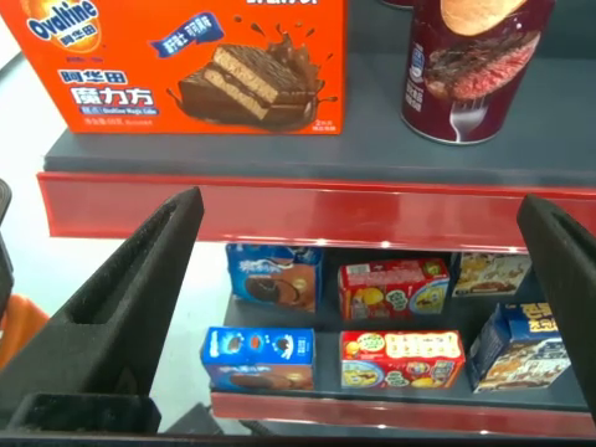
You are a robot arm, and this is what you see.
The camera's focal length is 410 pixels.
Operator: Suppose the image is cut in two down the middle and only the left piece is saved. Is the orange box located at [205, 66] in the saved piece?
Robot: yes
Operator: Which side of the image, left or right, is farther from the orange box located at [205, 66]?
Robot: right
